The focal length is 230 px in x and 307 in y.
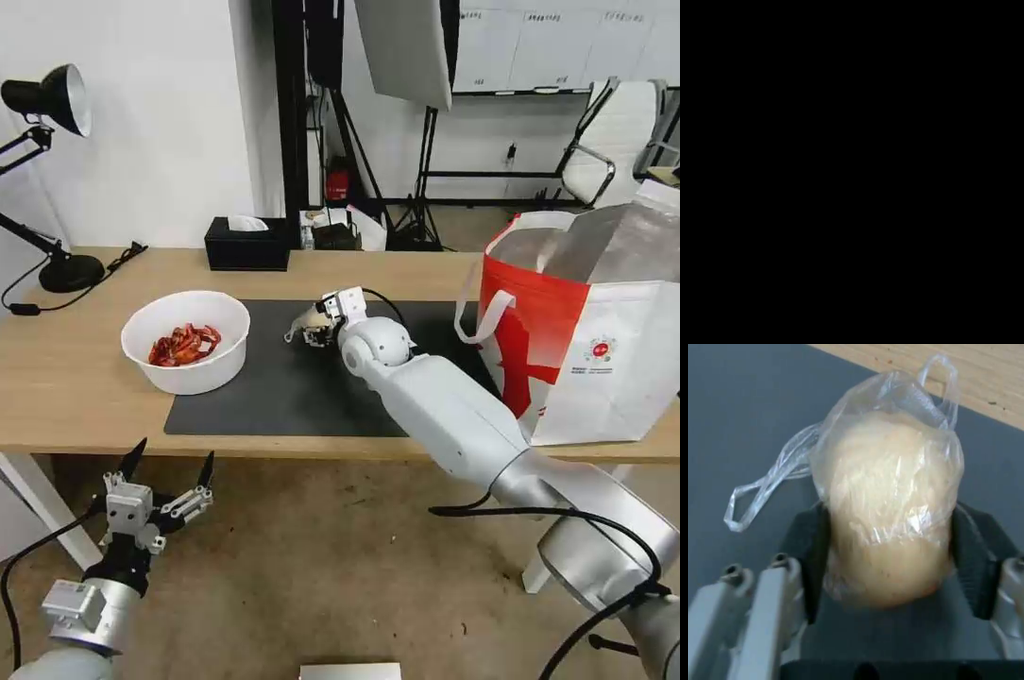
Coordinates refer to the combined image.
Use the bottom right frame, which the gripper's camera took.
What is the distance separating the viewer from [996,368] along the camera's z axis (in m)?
0.223

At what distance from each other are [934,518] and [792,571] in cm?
6.0

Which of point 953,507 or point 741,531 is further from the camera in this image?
point 741,531

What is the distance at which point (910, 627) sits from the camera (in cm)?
11.6

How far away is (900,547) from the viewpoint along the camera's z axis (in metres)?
0.095

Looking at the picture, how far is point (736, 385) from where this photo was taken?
19.0 centimetres

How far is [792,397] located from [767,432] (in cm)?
3.5

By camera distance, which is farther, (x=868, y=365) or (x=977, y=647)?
(x=868, y=365)

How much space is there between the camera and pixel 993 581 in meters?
0.078

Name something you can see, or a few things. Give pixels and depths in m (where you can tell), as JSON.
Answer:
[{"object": "small knotted clear bag", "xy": [890, 498]}, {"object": "dark grey mat", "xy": [705, 413], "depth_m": 0.174}]

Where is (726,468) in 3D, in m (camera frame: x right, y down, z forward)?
(-0.084, -0.022, 0.153)

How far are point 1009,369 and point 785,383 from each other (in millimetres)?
221

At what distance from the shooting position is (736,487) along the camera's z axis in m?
0.147

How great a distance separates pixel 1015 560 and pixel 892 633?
2.52 inches

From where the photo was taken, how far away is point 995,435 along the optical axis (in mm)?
178

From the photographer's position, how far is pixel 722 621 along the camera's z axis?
2.71 inches

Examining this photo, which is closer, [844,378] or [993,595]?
[993,595]

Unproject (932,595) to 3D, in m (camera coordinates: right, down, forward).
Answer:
(0.042, 0.034, 0.123)
